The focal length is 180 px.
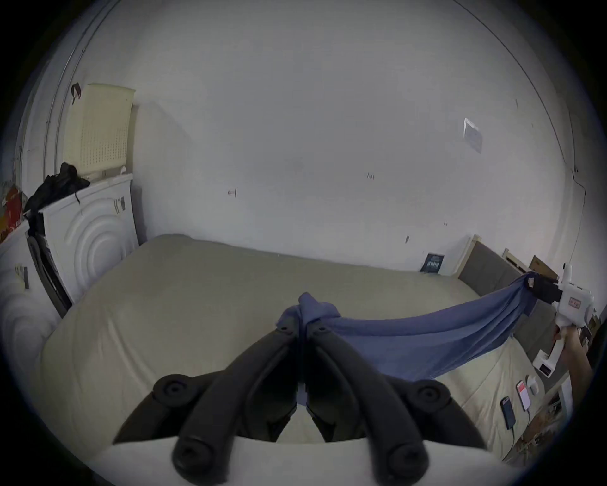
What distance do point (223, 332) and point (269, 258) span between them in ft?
1.487

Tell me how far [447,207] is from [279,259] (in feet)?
3.354

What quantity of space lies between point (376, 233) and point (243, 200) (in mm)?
695

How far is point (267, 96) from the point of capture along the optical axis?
597mm

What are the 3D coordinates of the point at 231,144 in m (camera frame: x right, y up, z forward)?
(-0.323, 0.447, 0.684)

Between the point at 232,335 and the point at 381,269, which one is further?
the point at 381,269

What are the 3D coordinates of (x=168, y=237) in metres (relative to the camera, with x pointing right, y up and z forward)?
(-0.727, 0.035, 0.792)

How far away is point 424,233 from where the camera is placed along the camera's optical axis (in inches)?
35.98

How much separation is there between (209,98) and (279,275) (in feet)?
2.884

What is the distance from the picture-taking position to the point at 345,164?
74.7 cm

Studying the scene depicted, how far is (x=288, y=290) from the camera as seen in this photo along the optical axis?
2.118 ft

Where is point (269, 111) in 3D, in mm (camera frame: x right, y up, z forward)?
(-149, 569, 630)

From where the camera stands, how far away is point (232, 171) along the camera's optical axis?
74.0 cm

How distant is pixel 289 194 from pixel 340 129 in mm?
378

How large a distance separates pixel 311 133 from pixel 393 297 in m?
0.797

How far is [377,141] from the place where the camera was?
0.699 m

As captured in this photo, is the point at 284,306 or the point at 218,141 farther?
the point at 218,141

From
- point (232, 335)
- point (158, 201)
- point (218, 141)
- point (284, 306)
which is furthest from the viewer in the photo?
point (158, 201)

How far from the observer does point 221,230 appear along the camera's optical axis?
86.2cm

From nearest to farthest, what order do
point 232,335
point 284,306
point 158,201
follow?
1. point 232,335
2. point 284,306
3. point 158,201

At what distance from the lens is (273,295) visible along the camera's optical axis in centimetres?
60.4

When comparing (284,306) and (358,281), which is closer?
(284,306)

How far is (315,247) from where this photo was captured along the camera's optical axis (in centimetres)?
92.3
